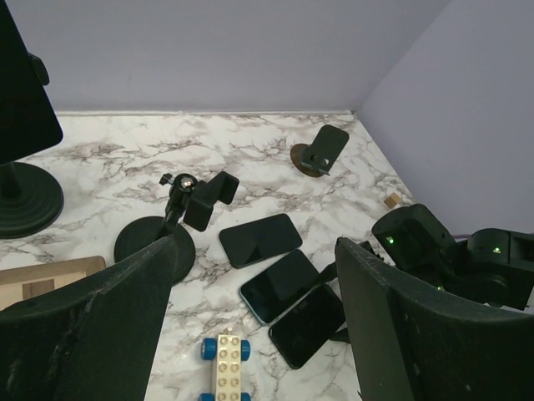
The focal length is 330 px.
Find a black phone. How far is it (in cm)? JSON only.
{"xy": [271, 292], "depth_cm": 51.5}
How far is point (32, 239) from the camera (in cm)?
41.5
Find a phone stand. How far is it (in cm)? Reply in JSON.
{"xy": [314, 159], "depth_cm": 69.5}
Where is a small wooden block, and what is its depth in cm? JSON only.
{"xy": [394, 200], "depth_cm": 77.6}
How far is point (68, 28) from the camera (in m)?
0.444
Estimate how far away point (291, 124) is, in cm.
80.1
